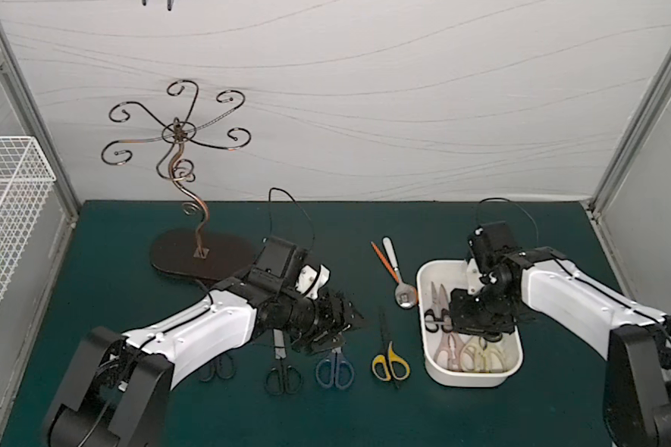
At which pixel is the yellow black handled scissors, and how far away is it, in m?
(390, 365), 0.977 m
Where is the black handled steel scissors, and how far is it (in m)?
(284, 377), 0.960 m
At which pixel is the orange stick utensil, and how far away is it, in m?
(377, 251), 1.162 m
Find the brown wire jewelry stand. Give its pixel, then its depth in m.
(200, 251), 1.127 m
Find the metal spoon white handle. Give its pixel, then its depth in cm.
(405, 293), 108.7 cm
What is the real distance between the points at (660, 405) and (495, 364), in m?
0.468
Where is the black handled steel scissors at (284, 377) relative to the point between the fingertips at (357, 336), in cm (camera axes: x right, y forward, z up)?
-12.1, 6.3, -8.0
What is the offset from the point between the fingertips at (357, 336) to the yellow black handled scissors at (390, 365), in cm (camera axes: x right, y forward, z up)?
6.3, 8.0, -6.2
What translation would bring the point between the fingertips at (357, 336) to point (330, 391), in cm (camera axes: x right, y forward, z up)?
-4.3, 6.0, -10.3
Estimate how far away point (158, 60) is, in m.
1.010
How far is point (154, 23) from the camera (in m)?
0.940
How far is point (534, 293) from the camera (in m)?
0.689
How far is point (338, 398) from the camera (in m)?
0.953
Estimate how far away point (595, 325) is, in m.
0.587
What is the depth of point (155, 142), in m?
0.887
